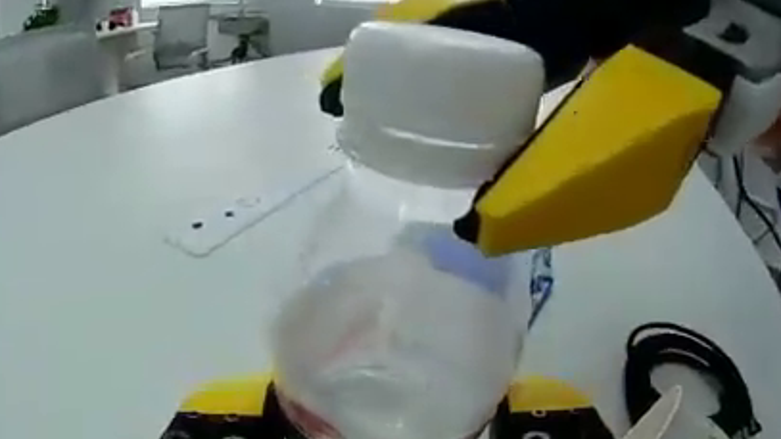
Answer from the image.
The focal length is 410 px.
With image rows numbered from the top starting at zero, is the row number of the paper cup larger than that of the white cap at (440, 102)?
Answer: Yes.
In the camera's image, would moving the paper cup straight to the right head it toward the white cap at (440, 102)?
Answer: No.
If you scatter-plot the objects' pixel coordinates on matplotlib's default y-up axes without inverting them, which of the paper cup or the white cap at (440, 102) is plotted lower?
Answer: The white cap.
First claim: the white cap at (440, 102) is not nearer the camera than the paper cup. Second claim: the paper cup is not nearer the camera than the white cap at (440, 102). Which is accurate, the first claim or the second claim?
Answer: The second claim.
The arm sets a ruler down so it separates the white cap at (440, 102) from the paper cup. Which side of the ruler is the white cap at (440, 102) on in the image, right or left?
Answer: Left.
Consider two claims. First: the paper cup is farther from the lens than the white cap at (440, 102). Second: the white cap at (440, 102) is farther from the lens than the paper cup. Which one is correct, the first claim or the second claim?
Answer: The first claim.
